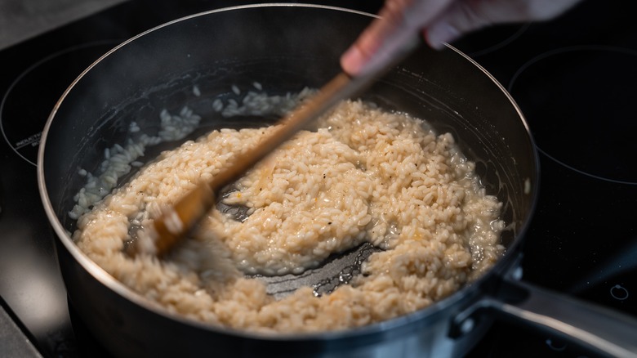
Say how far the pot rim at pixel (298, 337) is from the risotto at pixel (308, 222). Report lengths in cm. approximately 14.9 cm
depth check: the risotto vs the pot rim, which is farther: the risotto
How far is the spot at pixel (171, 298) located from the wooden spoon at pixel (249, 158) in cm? approximately 8.8 cm
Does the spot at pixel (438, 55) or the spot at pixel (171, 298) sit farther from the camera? the spot at pixel (438, 55)
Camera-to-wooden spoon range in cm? approximately 49.3 cm
